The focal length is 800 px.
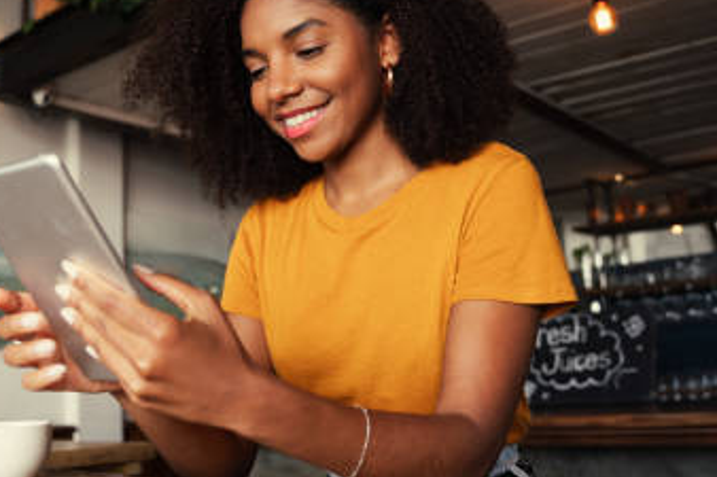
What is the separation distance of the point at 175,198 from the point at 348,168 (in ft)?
15.9

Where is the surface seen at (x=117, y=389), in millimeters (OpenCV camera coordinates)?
(-322, 201, 1059)

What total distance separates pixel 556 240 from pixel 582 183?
6.56 meters

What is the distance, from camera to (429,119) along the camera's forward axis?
1.45m

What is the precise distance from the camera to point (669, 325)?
350 cm

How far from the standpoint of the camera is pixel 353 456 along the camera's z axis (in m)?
0.92

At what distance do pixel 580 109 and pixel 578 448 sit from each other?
139 inches

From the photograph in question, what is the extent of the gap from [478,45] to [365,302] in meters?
0.60

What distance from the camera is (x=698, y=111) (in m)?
5.76

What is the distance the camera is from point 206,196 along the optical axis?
1971 mm

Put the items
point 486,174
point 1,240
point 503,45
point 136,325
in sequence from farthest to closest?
point 503,45 → point 486,174 → point 1,240 → point 136,325

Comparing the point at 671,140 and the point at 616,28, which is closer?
the point at 616,28

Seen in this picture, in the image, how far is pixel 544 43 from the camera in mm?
4409

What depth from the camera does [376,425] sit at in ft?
3.07

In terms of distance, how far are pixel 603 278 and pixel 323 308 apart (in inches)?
149

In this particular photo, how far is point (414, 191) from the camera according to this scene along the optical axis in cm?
140

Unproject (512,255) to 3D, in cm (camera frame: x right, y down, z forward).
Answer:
(23, 2, 121)

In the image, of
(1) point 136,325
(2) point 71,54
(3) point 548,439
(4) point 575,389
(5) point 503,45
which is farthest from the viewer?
(2) point 71,54

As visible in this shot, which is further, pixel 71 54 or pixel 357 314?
pixel 71 54

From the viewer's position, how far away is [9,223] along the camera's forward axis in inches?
36.8

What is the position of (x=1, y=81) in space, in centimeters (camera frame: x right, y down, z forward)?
(-218, -95, 468)

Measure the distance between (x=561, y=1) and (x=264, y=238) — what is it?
9.33ft
